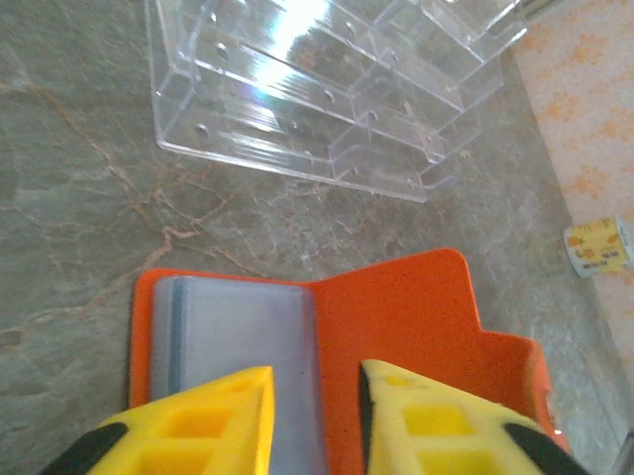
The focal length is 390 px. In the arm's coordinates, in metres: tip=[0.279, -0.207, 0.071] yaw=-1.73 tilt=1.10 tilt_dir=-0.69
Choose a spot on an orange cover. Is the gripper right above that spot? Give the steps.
Orange cover: at (403, 312)
Where the gripper would land: (194, 392)
Gap right in the picture ≈ 0.038 m
Gap up in the picture ≈ 0.023 m
Picture right, in the arm's axes = (cos(yaw), sin(yaw)) = (cos(-1.73), sin(-1.73)) = (-0.159, -0.987)
Picture up, in the arm's axes = (-sin(yaw), cos(yaw)) = (0.987, -0.159)
Move = gap right × picture right + gap up × picture up = 0.038 × (-0.159, -0.987) + 0.023 × (0.987, -0.159) = (0.017, -0.041) m
New position = tip + move = (0.279, -0.207) + (0.017, -0.041) = (0.296, -0.248) m
Distance to move = √(0.017² + (-0.041)²) = 0.044 m
Lined up (within 0.02 m)? 0.044 ≥ 0.02, so no
